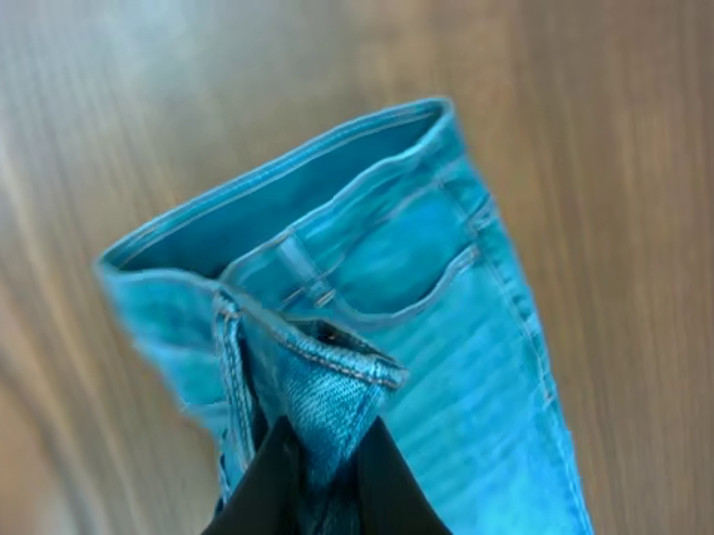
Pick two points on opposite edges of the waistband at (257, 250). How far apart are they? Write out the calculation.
Physical size ≈ 22.4 cm
Edges: (122, 319), (463, 147)
Size in pixels = sqrt((463 - 122)^2 + (319 - 147)^2) = 382 px
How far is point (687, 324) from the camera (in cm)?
41.1
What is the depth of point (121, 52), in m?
0.231
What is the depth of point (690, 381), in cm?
42.9
